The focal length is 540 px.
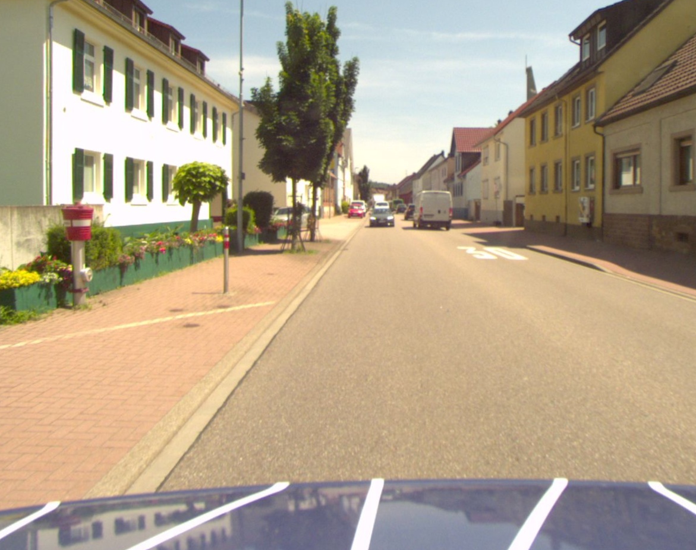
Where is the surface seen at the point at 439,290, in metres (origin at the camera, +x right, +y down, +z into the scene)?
(1.80, 0.27, 10.47)

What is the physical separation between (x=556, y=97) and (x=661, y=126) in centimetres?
913

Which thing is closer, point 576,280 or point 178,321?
point 178,321

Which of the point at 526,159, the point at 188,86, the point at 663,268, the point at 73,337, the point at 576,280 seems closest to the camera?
the point at 73,337

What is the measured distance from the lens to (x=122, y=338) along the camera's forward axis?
6.78 metres

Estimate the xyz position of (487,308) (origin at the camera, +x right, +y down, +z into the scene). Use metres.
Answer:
(2.20, 0.49, 8.46)

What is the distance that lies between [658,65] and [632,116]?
4321 mm

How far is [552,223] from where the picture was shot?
26.2 meters

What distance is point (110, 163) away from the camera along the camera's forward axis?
18.5 metres

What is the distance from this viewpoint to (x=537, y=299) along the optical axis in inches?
371

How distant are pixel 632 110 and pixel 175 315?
15.7m

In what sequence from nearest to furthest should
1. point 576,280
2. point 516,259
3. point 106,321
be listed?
point 106,321 → point 576,280 → point 516,259

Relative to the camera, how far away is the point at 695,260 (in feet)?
46.6

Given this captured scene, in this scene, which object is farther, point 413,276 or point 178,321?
point 413,276

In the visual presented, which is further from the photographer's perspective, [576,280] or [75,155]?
[75,155]

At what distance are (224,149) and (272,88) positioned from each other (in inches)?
677

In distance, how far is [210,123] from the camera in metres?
28.4

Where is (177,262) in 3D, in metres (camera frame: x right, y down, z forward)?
(-3.57, -0.32, 11.73)

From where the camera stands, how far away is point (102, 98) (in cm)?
1792

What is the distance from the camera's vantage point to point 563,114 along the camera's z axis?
78.9 ft

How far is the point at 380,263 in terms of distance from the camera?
49.6 ft

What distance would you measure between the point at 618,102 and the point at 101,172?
61.2 feet

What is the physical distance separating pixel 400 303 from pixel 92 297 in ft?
15.5
